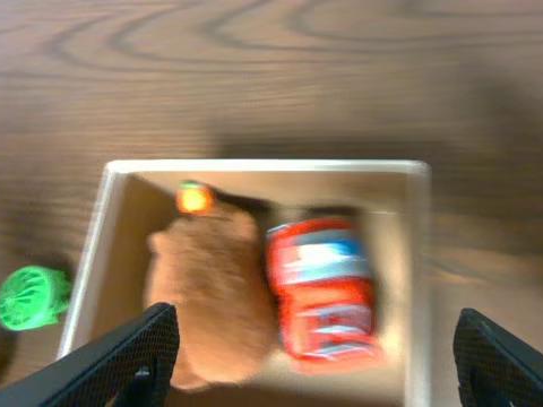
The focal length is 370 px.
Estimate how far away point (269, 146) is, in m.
0.323
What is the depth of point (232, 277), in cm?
21.1
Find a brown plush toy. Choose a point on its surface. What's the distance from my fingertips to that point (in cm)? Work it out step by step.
Where the fingertips would meet: pixel (310, 336), depth: about 9.5 cm
Brown plush toy: pixel (205, 273), depth: about 21.0 cm
Forward = object depth - fingertip depth = 21.0 - 9.5 = 11.5 cm
Right of the fingertips: about -6.0 cm
Down from the fingertips: about 0.6 cm
Distance = sqrt(forward^2 + right^2 + down^2) = sqrt(11.5^2 + (-6.0)^2 + 0.6^2) = 13.0 cm
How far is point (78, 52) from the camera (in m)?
0.404
